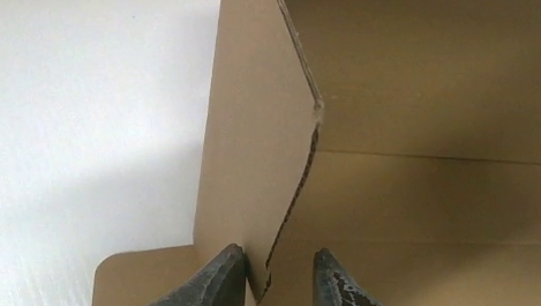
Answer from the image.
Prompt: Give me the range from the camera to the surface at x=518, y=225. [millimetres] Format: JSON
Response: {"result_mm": 293}

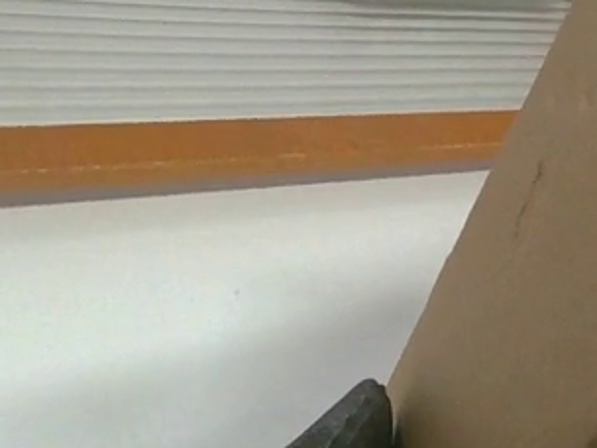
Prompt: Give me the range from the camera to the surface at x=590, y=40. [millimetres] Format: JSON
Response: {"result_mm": 95}

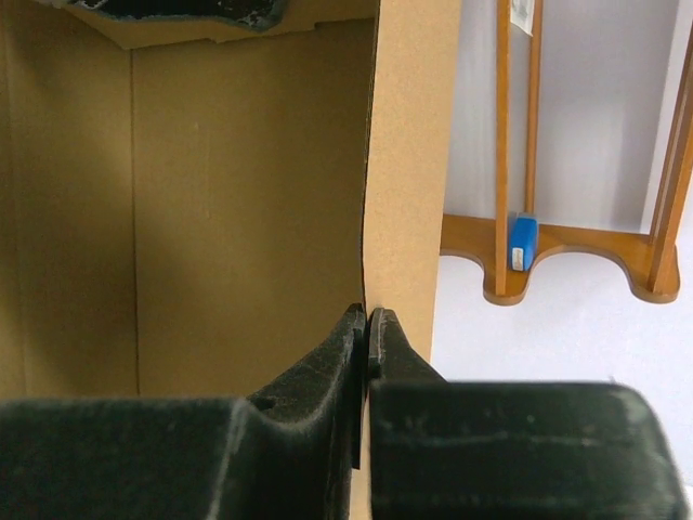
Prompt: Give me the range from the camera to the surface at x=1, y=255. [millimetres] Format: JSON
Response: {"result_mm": 220}

